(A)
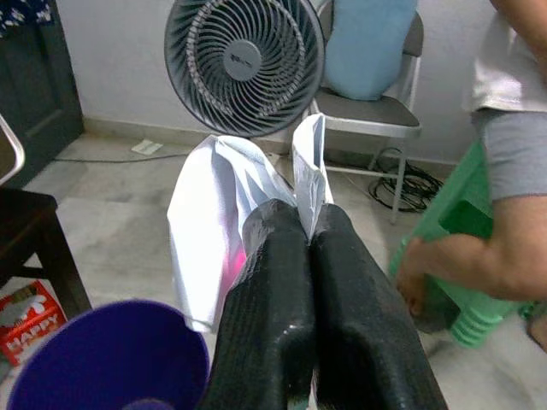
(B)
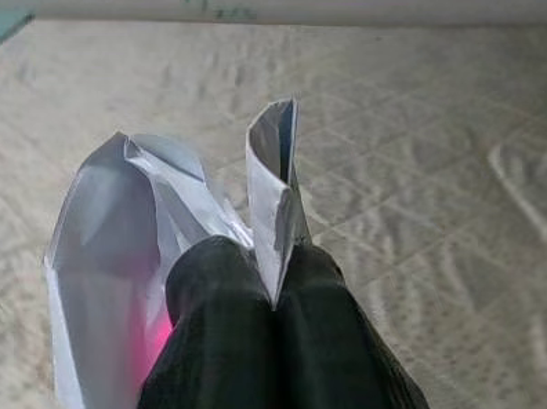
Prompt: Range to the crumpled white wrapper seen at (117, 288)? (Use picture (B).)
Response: about 10.8 cm

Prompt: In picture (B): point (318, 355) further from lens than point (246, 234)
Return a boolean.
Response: false

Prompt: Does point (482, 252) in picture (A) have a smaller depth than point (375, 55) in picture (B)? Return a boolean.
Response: true

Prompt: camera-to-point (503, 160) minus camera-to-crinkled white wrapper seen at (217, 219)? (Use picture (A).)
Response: about 55.6 cm

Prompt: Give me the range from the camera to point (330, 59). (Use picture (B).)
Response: about 108.2 cm

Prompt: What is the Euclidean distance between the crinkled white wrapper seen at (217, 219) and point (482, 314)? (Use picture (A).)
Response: about 93.4 cm

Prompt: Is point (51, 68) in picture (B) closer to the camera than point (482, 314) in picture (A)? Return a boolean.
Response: false

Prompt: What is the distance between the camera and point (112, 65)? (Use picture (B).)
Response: about 103.6 cm

